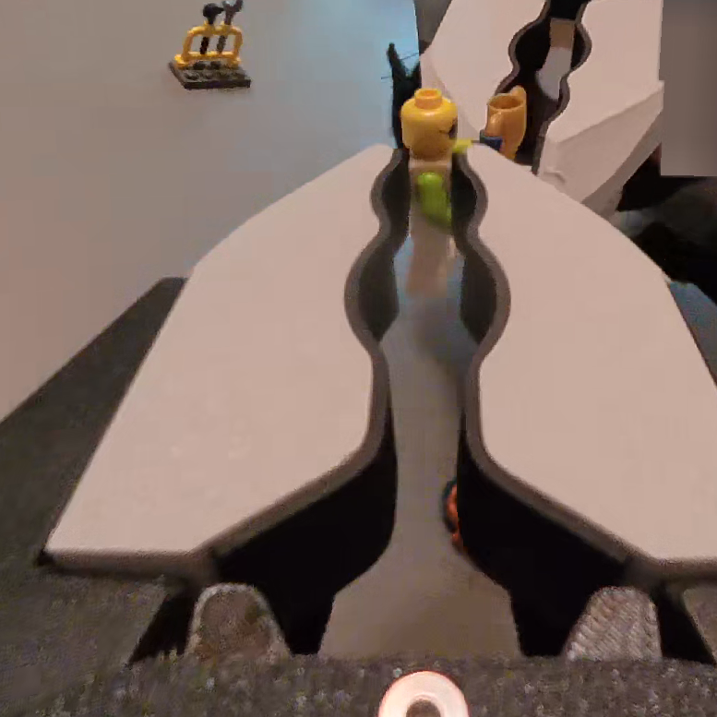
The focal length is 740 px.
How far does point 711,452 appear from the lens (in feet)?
0.239

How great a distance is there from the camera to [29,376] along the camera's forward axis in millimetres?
208

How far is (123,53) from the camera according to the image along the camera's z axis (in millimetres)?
310

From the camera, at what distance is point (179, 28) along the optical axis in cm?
33.8

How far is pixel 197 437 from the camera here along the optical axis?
78mm
